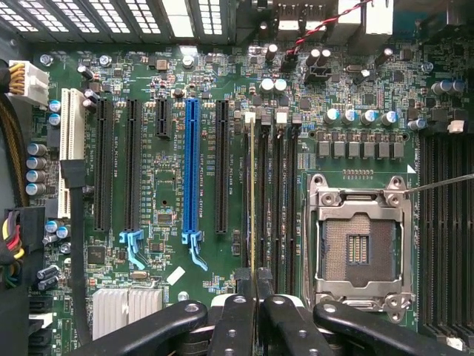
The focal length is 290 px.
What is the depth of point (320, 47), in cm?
20.5
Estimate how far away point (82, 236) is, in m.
0.193
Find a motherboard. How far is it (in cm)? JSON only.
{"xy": [231, 159], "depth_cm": 20.4}
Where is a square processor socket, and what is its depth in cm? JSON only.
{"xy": [361, 226], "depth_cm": 20.1}
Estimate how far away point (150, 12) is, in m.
0.170
